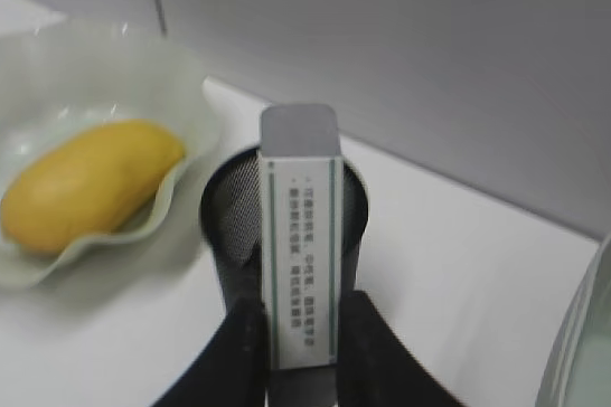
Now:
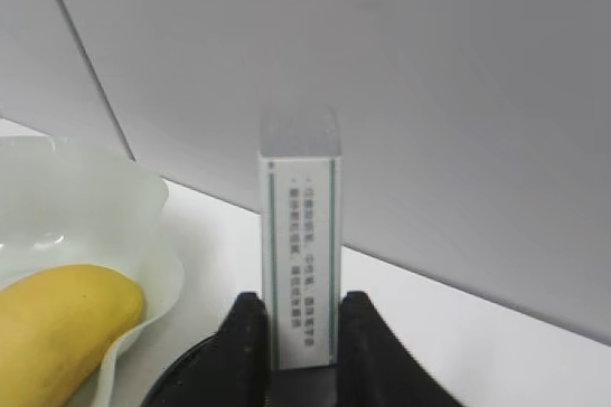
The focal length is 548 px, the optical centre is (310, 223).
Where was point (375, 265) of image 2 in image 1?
[362, 145]
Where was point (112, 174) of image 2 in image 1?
[161, 57]
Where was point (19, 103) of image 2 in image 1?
out of view
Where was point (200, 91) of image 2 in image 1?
out of view
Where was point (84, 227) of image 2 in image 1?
[134, 101]
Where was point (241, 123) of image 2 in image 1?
[268, 21]
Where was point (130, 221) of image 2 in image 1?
[174, 96]
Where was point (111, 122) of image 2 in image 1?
[156, 18]
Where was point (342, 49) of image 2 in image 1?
out of view
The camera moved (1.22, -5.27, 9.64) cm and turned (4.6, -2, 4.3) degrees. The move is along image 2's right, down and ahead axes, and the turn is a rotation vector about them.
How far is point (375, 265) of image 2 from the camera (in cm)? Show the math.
Match in image 1: (362, 145)
Lens distortion: small
With the camera's turn undone = (362, 145) rotated by (-4.6, 2, -4.3) degrees = (377, 185)
Parallax in y = 185 - 265 = -80 px
Pixels from centre = 185 - 223 = -38 px
Depth = (focal length · move down - pixels from centre · move ahead) / parallax = (548 · (-5.27) - (-38) · 9.64) / (-80) = (-2887.96 - (-366.32)) / (-80) = -2521.64 / (-80) = 31.5 cm
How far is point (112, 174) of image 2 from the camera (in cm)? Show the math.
Match in image 1: (161, 57)
Lens distortion: small
With the camera's turn undone = (161, 57) rotated by (-4.6, 2, -4.3) degrees = (174, 116)
Parallax in x = 174 - 112 = 62 px
Pixels from centre = 174 - 310 = -136 px
Depth = (focal length · move right - pixels from centre · move ahead) / parallax = (548 · 1.22 - (-136) · 9.64) / 62 = (668.56 - (-1311.04)) / 62 = 1979.6 / 62 = 31.9 cm
